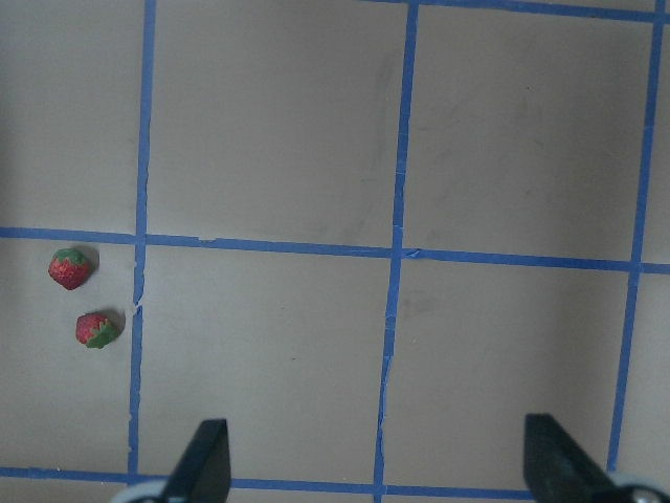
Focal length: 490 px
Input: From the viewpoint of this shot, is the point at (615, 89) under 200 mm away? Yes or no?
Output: No
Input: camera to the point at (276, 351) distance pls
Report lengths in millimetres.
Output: 459 mm
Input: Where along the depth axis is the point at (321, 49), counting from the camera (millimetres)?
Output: 438 mm
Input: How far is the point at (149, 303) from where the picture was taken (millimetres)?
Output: 452 mm
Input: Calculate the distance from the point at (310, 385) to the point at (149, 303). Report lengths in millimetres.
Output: 169 mm
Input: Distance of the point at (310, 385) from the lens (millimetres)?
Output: 462 mm
